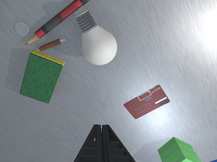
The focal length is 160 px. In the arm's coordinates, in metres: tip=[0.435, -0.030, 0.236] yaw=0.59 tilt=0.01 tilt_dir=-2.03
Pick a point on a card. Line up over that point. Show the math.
Card: pixel (147, 101)
Where the gripper would land: (97, 61)
Offset right in the picture ≈ 0.114 m
Offset up in the picture ≈ -0.110 m
Picture right, in the arm's axes = (cos(yaw), sin(yaw)) = (cos(0.59), sin(0.59)) = (0.831, 0.556)
Picture up, in the arm's axes = (-sin(yaw), cos(yaw)) = (-0.556, 0.831)
Move = offset right × picture right + offset up × picture up = 0.114 × (0.831, 0.556) + (-0.110) × (-0.556, 0.831) = (0.156, -0.028) m
Target = tip + move = (0.435, -0.030) + (0.156, -0.028) = (0.591, -0.058) m
Distance to move = √(0.156² + (-0.028)²) = 0.158 m
Lined up already (within 0.02 m)? 0.158 ≥ 0.02, so no
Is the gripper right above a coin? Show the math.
Coin: pixel (22, 28)
Where the gripper would land: (97, 61)
Offset right in the picture ≈ -0.128 m
Offset up in the picture ≈ 0.033 m
Picture right, in the arm's axes = (cos(yaw), sin(yaw)) = (cos(0.59), sin(0.59)) = (0.831, 0.556)
Picture up, in the arm's axes = (-sin(yaw), cos(yaw)) = (-0.556, 0.831)
Move = offset right × picture right + offset up × picture up = -0.128 × (0.831, 0.556) + 0.033 × (-0.556, 0.831) = (-0.125, -0.044) m
Target = tip + move = (0.435, -0.030) + (-0.125, -0.044) = (0.310, -0.074) m
Distance to move = √((-0.125)² + (-0.044)²) = 0.133 m
Lined up (within 0.02 m)? 0.133 ≥ 0.02, so no
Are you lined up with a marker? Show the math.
Marker: pixel (63, 14)
Where the gripper would land: (97, 61)
Offset right in the picture ≈ -0.056 m
Offset up in the picture ≈ 0.059 m
Picture right, in the arm's axes = (cos(yaw), sin(yaw)) = (cos(0.59), sin(0.59)) = (0.831, 0.556)
Picture up, in the arm's axes = (-sin(yaw), cos(yaw)) = (-0.556, 0.831)
Move = offset right × picture right + offset up × picture up = -0.056 × (0.831, 0.556) + 0.059 × (-0.556, 0.831) = (-0.079, 0.018) m
Target = tip + move = (0.435, -0.030) + (-0.079, 0.018) = (0.356, -0.012) m
Distance to move = √((-0.079)² + 0.018²) = 0.081 m
Lined up (within 0.02 m)? 0.081 ≥ 0.02, so no
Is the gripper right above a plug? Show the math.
Plug: pixel (51, 44)
Where the gripper would land: (97, 61)
Offset right in the picture ≈ -0.078 m
Offset up in the picture ≈ 0.010 m
Picture right, in the arm's axes = (cos(yaw), sin(yaw)) = (cos(0.59), sin(0.59)) = (0.831, 0.556)
Picture up, in the arm's axes = (-sin(yaw), cos(yaw)) = (-0.556, 0.831)
Move = offset right × picture right + offset up × picture up = -0.078 × (0.831, 0.556) + 0.010 × (-0.556, 0.831) = (-0.070, -0.035) m
Target = tip + move = (0.435, -0.030) + (-0.070, -0.035) = (0.365, -0.065) m
Distance to move = √((-0.070)² + (-0.035)²) = 0.078 m
Lined up (within 0.02 m)? 0.078 ≥ 0.02, so no
